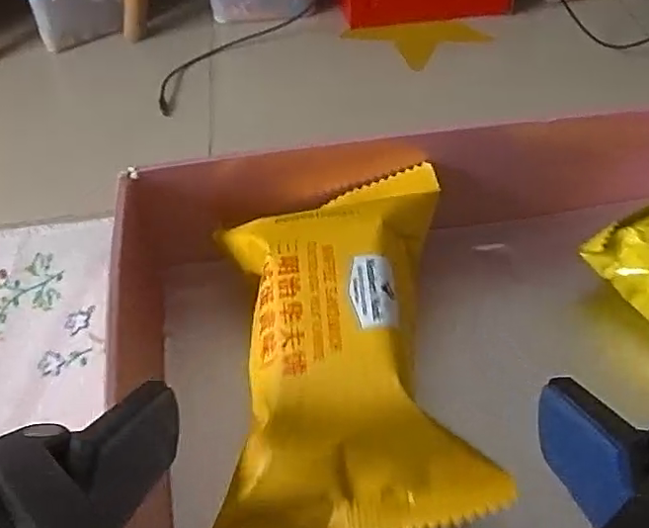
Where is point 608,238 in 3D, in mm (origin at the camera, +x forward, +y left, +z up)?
(229, -93, 7)

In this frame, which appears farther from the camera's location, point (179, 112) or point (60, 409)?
point (179, 112)

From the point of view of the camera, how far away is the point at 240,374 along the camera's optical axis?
226mm

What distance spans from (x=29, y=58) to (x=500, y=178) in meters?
0.869

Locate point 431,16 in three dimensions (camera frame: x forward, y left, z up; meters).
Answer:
(0.940, -0.141, 0.329)

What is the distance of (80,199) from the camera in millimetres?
760

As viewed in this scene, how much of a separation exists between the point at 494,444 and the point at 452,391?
0.071 feet

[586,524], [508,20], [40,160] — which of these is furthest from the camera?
[508,20]

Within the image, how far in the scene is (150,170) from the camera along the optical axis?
0.222 metres

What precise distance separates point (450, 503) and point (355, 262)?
6.7 centimetres

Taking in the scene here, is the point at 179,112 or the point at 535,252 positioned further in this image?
the point at 179,112

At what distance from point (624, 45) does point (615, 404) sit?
820 mm

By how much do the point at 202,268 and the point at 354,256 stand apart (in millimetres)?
70

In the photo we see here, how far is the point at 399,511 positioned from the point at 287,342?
5.0 centimetres

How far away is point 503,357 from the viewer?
0.751 feet

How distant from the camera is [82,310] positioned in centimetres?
25.2

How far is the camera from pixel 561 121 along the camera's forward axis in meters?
0.235

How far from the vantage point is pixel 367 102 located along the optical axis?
841 millimetres

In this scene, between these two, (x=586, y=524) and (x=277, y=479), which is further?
(x=586, y=524)

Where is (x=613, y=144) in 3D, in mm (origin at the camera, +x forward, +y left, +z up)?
(246, -103, 42)

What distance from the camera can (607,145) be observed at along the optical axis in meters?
0.245

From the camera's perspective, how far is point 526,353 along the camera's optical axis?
229mm

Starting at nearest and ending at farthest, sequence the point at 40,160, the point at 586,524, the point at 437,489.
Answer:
the point at 437,489, the point at 586,524, the point at 40,160
